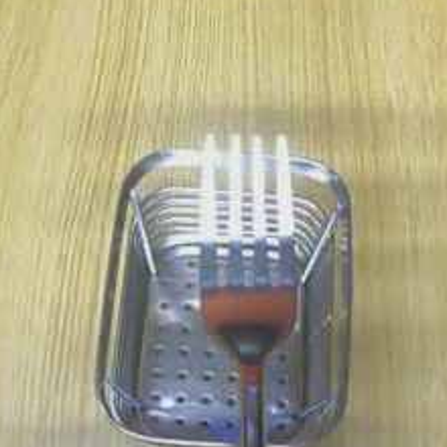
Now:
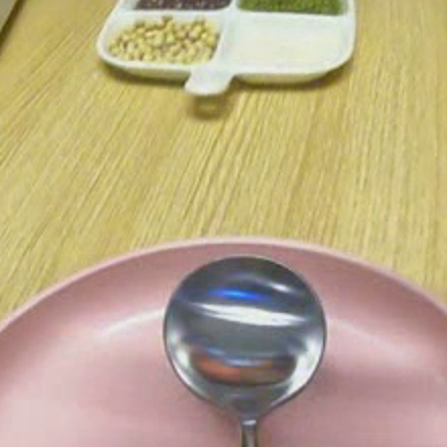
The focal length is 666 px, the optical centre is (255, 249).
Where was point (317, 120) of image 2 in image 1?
out of view
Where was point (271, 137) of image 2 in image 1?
out of view
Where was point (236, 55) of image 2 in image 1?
out of view
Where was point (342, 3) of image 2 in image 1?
out of view
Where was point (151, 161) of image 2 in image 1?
out of view
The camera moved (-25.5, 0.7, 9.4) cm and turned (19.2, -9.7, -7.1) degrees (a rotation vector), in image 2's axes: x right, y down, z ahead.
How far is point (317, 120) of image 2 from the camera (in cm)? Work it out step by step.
Same point in image 1: out of view, so can't triangulate
Depth by eye ≈ 36.4 cm
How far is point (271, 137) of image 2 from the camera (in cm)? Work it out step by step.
Same point in image 1: out of view, so can't triangulate
Depth by eye ≈ 35.4 cm
